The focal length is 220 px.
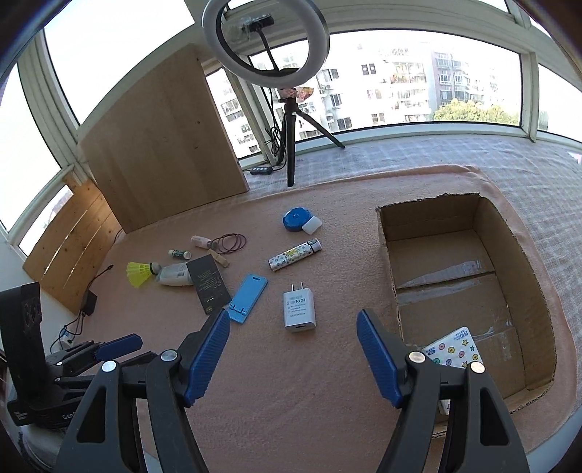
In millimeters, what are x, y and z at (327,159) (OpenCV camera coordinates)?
(88, -232, 518)

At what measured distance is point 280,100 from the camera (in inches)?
15.53

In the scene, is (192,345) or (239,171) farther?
(239,171)

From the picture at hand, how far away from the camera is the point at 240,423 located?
0.664 feet

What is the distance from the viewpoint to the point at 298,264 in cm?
33.1

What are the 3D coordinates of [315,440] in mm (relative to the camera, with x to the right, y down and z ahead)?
(24, 193, 171)

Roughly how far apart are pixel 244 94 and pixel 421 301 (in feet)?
1.782

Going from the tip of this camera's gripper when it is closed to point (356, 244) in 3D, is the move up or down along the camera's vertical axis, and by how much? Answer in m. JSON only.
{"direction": "up", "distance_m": 0.048}

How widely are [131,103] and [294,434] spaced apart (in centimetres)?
74.9

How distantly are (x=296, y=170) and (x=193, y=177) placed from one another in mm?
264

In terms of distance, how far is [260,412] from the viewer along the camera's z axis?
8.19 inches

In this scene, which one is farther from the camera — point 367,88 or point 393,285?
point 367,88

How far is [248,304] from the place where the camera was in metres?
0.308

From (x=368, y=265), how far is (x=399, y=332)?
135 mm

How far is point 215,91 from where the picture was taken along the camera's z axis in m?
0.458

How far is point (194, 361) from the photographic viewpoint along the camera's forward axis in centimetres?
7.1

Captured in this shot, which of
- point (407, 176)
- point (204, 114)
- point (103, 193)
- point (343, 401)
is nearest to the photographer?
point (343, 401)

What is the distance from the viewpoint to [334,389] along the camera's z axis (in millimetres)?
204

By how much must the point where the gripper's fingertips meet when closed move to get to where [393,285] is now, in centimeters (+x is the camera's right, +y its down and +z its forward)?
(9.4, -0.6, 6.5)

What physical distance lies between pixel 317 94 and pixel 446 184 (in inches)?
15.46

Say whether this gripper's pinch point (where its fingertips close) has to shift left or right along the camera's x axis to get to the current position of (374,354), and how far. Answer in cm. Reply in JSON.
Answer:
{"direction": "right", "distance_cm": 3.5}

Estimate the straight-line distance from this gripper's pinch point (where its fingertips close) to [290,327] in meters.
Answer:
0.134

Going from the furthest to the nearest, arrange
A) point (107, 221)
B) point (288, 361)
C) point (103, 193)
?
point (107, 221)
point (103, 193)
point (288, 361)

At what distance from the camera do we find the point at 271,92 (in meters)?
0.462

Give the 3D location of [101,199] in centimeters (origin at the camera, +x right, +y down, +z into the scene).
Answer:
(-76.2, -21.5, 64.0)

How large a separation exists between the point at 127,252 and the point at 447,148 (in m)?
0.958

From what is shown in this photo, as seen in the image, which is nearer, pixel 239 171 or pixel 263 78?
pixel 263 78
